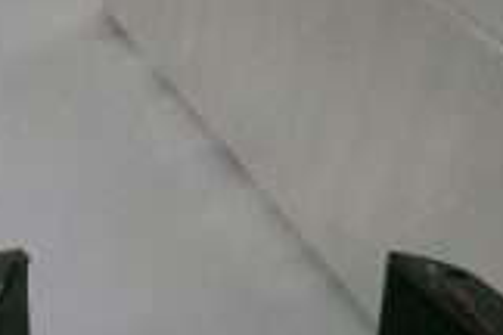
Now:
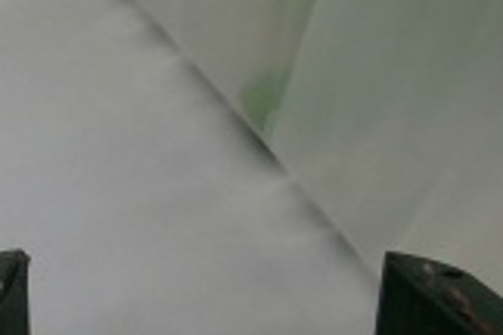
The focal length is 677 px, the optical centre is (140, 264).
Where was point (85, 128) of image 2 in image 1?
[94, 174]
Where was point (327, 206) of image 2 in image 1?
[325, 251]
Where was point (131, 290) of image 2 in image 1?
[139, 329]
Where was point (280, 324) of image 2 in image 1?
out of view
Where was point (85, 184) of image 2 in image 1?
[94, 228]
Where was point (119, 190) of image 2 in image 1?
[127, 234]
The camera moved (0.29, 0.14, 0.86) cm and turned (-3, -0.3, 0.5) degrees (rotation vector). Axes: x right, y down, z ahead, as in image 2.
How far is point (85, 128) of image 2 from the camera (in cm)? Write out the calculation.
In image 1: (94, 174)
Lens distortion: small
Corrected for the turn = (94, 174) rotated by (3, 0.3, -0.5) degrees = (96, 138)
Shift in x = 96 - 85 = 11 px
Pixels from centre = 96 - 140 = -44 px
Depth = (focal length · move right - pixels from centre · move ahead) / shift = (677 · 0.29 - (-44) · 0.86) / 11 = (196.33 - (-37.84)) / 11 = 234.17 / 11 = 21.3 cm
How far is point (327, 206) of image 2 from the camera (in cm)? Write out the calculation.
In image 1: (325, 251)
Lens distortion: small
Corrected for the turn = (325, 251) rotated by (3, 0.3, -0.5) degrees = (329, 214)
Shift in y = 214 - 206 = 8 px, too small to triangulate
Estimated depth ≈ 18.1 cm
